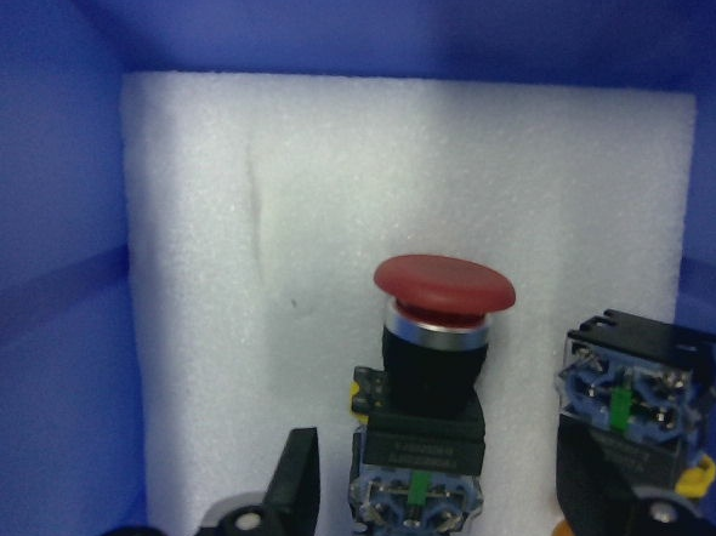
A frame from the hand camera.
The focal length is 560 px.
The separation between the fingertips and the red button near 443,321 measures 41 millimetres.
